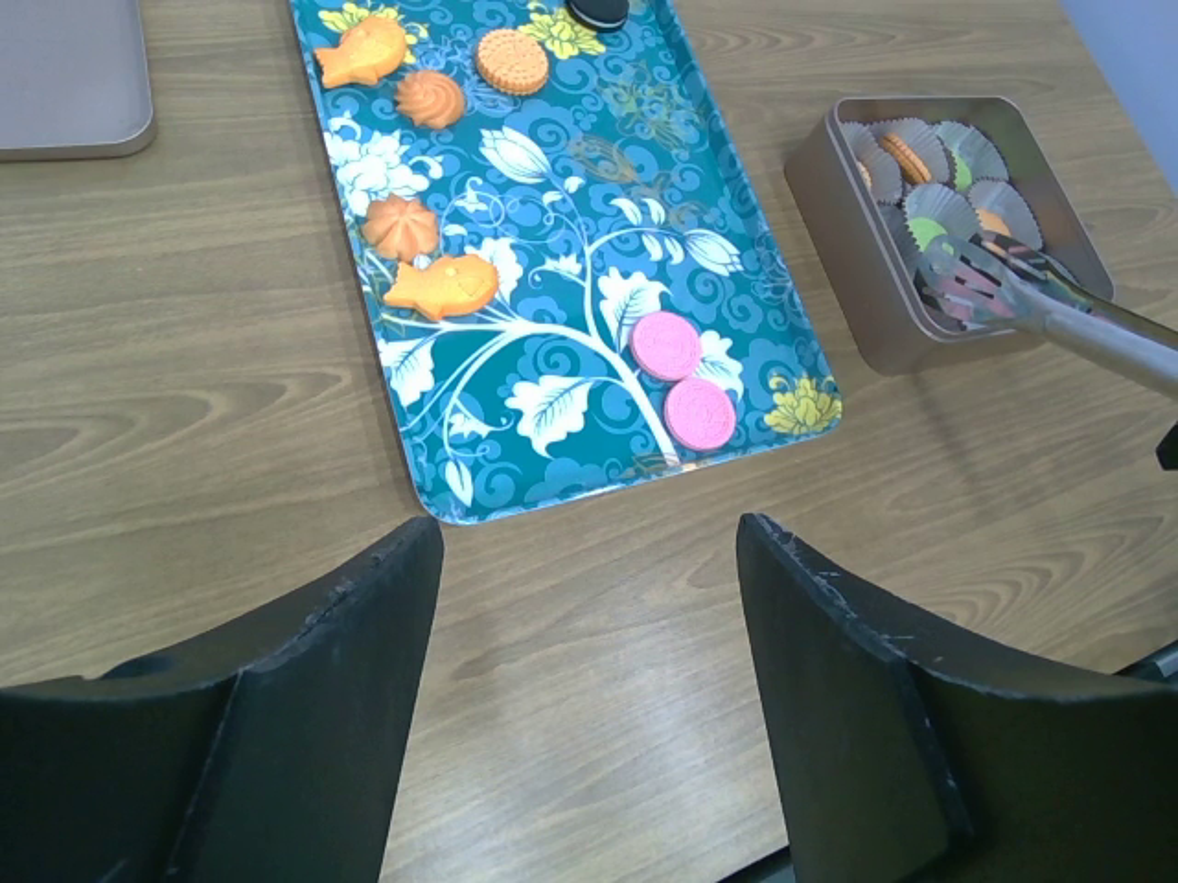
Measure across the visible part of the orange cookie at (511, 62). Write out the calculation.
True size ≈ 4.6 cm
Edge pixels: (477, 62), (547, 62)
Size in pixels = 547 − 477 = 70 px
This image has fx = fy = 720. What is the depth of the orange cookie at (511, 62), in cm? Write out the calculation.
Depth = focal length × true size / size in pixels = 720 × 4.6 / 70 = 47.3 cm
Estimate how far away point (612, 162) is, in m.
0.470
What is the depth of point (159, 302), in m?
0.359
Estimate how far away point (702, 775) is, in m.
0.363
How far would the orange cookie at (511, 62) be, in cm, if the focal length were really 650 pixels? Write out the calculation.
Depth = focal length × true size / size in pixels = 650 × 4.6 / 70 = 42.7 cm
